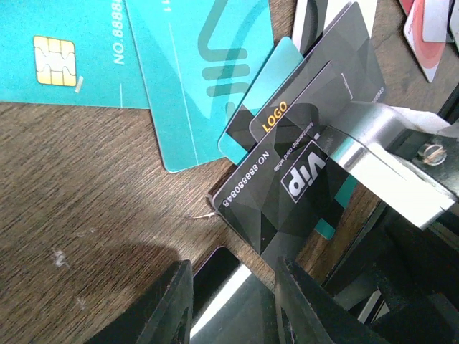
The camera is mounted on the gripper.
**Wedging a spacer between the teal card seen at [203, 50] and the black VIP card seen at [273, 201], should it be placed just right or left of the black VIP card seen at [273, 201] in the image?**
Left

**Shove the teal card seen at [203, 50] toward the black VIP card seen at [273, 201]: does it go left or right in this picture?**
Right

